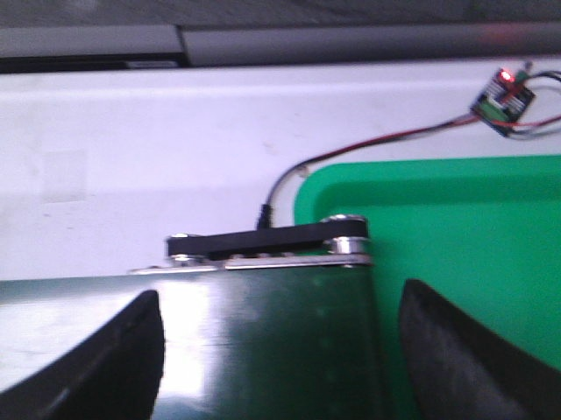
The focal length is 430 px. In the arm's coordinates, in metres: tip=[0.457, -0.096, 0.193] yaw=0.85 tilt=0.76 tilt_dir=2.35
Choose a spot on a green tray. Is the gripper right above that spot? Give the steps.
Green tray: at (470, 227)
Where the gripper would land: (273, 348)
Gap right in the picture ≈ 0.142 m
Gap up in the picture ≈ 0.084 m
Picture right, in the arm's axes = (cos(yaw), sin(yaw)) = (cos(0.85), sin(0.85)) = (0.660, 0.751)
Picture up, in the arm's axes = (-sin(yaw), cos(yaw)) = (-0.751, 0.660)
Move = gap right × picture right + gap up × picture up = 0.142 × (0.660, 0.751) + 0.084 × (-0.751, 0.660) = (0.031, 0.162) m
New position = tip + move = (0.457, -0.096) + (0.031, 0.162) = (0.488, 0.066) m
Distance to move = √(0.031² + 0.162²) = 0.165 m
Lined up (within 0.02 m)? 0.165 ≥ 0.02, so no
